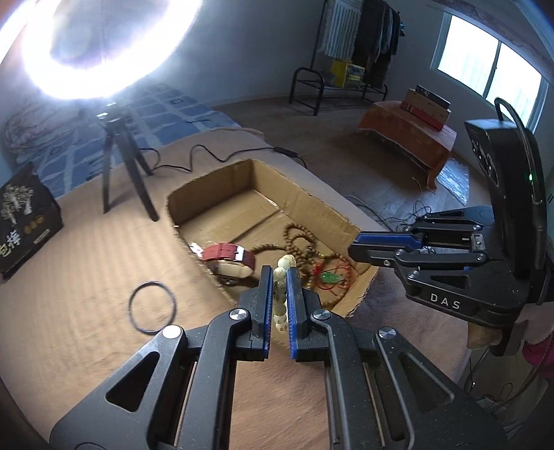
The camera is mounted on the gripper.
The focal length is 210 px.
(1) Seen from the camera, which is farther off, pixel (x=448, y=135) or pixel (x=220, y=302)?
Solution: pixel (x=448, y=135)
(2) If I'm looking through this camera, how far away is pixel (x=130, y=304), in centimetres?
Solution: 21 cm
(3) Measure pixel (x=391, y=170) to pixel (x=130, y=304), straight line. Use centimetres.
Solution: 141 cm
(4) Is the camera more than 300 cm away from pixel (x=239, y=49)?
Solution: no
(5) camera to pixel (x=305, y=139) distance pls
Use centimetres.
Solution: 129 cm
